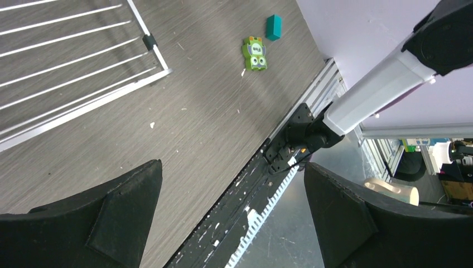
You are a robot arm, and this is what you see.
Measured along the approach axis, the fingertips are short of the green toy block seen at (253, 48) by 15.6 inches.
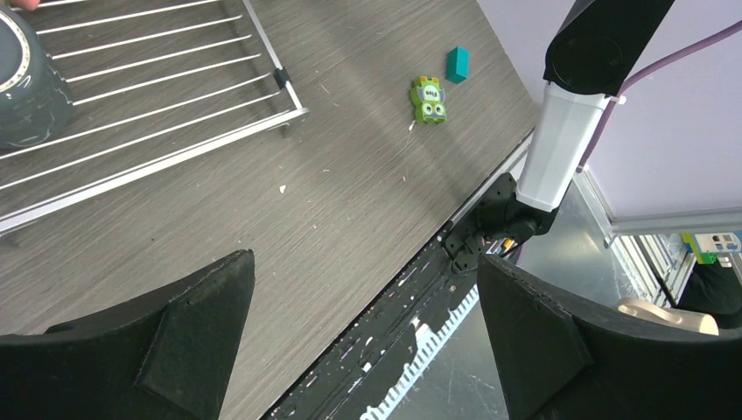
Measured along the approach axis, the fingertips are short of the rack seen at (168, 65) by 12.5 inches.
